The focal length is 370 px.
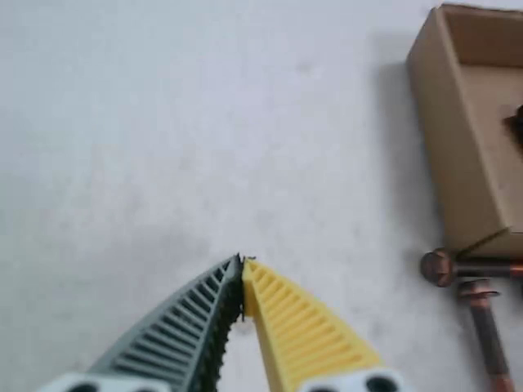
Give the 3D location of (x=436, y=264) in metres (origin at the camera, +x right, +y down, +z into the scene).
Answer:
(0.089, 0.034, 0.191)

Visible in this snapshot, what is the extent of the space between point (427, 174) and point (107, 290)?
0.627 ft

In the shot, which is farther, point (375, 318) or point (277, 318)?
point (375, 318)

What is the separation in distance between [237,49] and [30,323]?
199mm

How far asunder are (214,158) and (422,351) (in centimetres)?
14.8

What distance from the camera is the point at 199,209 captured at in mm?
200

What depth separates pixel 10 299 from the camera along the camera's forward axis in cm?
17.0

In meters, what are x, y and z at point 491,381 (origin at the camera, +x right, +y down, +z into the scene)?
(0.111, 0.089, 0.178)

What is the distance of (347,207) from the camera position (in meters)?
0.211

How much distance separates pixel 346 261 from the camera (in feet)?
0.648

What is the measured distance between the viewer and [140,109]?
0.222 m

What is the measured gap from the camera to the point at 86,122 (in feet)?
0.702

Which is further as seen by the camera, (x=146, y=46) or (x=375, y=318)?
(x=146, y=46)

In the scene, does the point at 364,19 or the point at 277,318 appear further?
the point at 364,19

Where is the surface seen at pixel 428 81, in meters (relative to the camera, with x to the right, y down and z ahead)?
(0.104, -0.072, 0.231)

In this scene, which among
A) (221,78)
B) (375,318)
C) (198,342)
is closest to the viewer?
(198,342)

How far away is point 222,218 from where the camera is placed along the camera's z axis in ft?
0.654

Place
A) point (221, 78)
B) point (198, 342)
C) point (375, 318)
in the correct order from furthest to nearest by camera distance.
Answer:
point (221, 78) → point (375, 318) → point (198, 342)

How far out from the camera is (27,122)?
21.0 centimetres

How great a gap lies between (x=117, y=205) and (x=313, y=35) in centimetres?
18.0

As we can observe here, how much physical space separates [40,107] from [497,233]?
250 mm

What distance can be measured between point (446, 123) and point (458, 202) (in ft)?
0.152

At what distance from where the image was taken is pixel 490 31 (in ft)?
0.830
